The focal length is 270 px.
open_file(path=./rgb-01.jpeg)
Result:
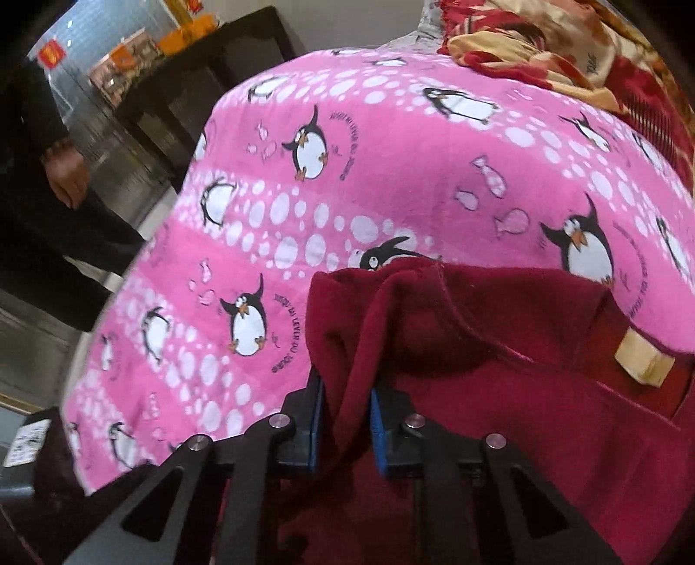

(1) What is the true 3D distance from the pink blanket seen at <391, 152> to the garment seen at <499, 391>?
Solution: Best guess: 141mm.
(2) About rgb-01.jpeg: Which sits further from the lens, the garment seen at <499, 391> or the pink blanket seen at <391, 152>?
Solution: I'd go with the pink blanket.
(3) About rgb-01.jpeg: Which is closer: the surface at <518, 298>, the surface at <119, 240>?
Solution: The surface at <518, 298> sits closer.
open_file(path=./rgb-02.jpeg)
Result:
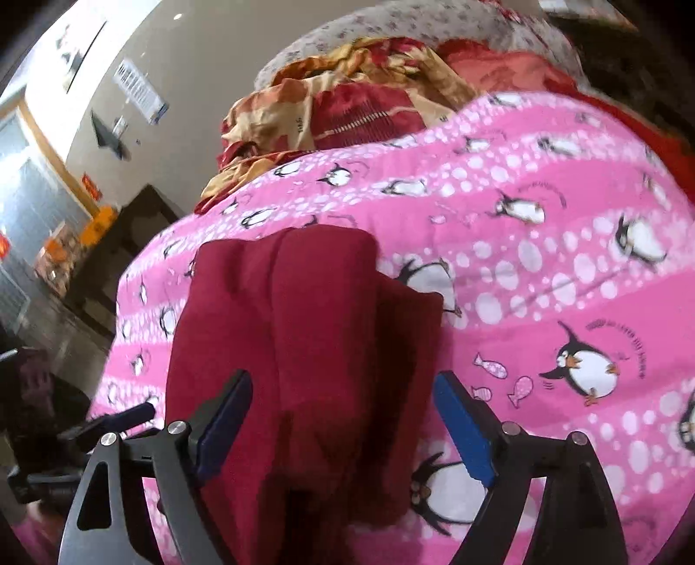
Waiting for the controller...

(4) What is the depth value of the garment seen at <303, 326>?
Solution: The camera is 150mm from the garment seen at <303, 326>.
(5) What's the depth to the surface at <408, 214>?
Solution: The depth is 221mm.
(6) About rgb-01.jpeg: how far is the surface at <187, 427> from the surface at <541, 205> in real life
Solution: About 288mm, straight-line.
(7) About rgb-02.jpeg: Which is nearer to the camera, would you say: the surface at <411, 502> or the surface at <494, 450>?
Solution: the surface at <494, 450>
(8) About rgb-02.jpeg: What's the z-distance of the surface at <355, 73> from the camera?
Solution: Roughly 517mm.
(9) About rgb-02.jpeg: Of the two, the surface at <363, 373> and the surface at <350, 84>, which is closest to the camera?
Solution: I'd say the surface at <363, 373>.
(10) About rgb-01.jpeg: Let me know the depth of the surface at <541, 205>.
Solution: Maybe 104mm.
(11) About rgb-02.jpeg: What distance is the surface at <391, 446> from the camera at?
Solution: It's roughly 134mm from the lens.
